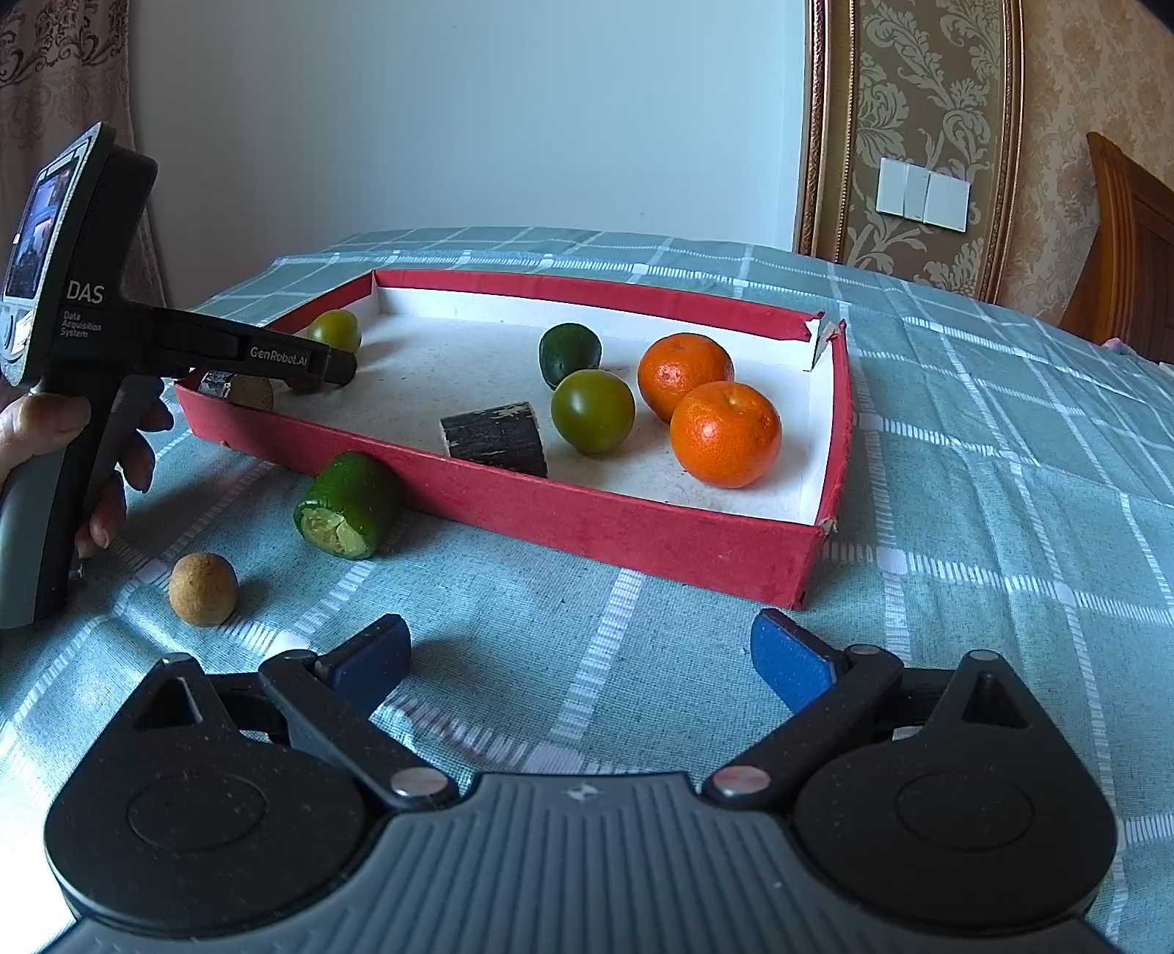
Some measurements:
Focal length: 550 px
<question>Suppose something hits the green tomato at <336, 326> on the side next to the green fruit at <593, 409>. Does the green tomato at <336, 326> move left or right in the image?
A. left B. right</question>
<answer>A.</answer>
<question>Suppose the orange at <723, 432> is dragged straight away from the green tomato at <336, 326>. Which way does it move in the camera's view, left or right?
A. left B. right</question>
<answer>B.</answer>
